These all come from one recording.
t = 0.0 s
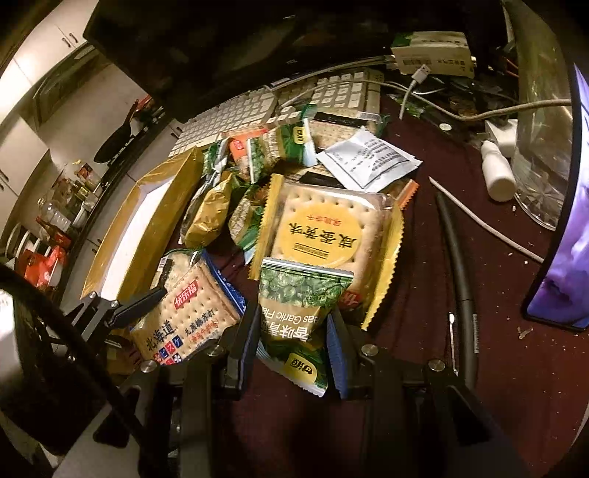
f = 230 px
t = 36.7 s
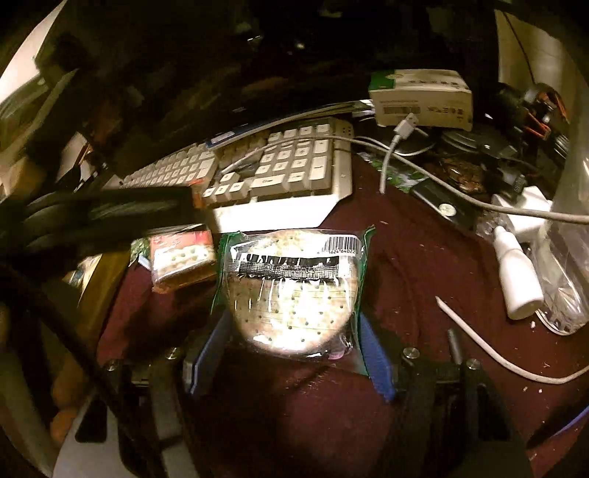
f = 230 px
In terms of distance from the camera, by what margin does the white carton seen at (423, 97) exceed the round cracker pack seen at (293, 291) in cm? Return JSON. {"answer_cm": 2.5}
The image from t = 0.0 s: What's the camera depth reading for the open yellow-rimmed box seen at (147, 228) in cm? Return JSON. {"answer_cm": 23.9}
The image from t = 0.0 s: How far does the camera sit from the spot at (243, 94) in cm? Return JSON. {"answer_cm": 35.1}
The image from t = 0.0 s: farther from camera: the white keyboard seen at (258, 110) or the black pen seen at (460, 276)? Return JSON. {"answer": "white keyboard"}
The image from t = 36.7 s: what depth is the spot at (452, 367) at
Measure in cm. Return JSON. {"answer_cm": 6.0}
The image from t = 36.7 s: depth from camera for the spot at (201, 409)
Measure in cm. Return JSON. {"answer_cm": 10.4}
